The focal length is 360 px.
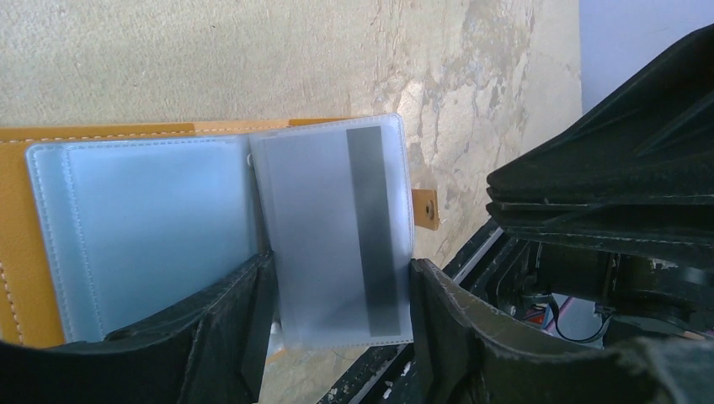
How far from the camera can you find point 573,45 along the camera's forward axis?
0.457m

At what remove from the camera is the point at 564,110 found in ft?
1.468

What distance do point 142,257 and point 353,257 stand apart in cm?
7.2

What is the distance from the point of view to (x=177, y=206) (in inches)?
4.75

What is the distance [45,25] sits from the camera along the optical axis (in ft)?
0.330

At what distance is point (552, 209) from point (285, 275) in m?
0.099

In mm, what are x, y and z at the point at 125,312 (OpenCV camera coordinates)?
(-73, 34, 111)

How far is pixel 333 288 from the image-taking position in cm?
14.5

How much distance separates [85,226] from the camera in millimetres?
103

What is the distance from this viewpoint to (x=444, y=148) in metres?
0.255

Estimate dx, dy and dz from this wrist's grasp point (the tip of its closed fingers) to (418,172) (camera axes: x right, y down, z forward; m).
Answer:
(0.044, -0.044, 0.087)

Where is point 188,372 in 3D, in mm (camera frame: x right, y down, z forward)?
(-33, 32, 69)

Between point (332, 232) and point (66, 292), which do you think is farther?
point (332, 232)

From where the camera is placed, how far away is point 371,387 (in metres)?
0.226

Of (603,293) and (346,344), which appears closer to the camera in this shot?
(346,344)

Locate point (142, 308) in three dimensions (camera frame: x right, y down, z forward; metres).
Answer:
(-0.070, 0.033, 0.115)

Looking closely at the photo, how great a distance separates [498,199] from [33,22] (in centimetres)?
14.3

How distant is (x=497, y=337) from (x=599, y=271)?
1.020ft

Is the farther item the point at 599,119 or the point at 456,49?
the point at 456,49

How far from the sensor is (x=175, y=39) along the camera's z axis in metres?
0.125

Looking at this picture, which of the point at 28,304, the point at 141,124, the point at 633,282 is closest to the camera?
the point at 28,304

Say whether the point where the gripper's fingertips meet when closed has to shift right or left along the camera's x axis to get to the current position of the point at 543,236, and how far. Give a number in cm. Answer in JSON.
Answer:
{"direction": "right", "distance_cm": 6.4}

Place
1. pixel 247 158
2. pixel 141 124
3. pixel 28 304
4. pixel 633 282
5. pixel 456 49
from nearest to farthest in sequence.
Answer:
1. pixel 28 304
2. pixel 141 124
3. pixel 247 158
4. pixel 456 49
5. pixel 633 282

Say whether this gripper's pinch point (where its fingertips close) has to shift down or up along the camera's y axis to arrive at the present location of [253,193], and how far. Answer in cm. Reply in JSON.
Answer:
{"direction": "up", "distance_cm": 2.9}

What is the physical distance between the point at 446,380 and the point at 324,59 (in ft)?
0.478

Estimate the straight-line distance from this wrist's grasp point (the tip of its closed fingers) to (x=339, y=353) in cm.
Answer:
7.3

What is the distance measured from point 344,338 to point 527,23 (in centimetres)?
34.4
